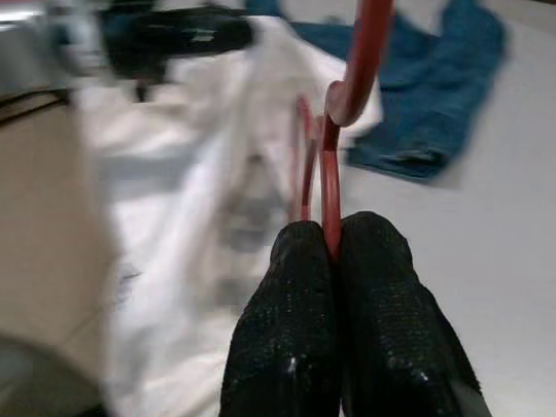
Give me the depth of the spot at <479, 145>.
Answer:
Somewhere near 0.403 m.
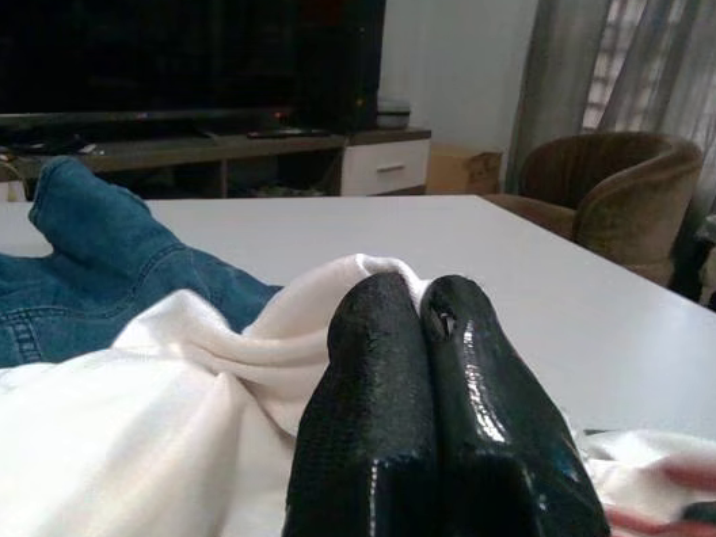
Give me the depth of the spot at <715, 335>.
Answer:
Somewhere near 0.412 m.
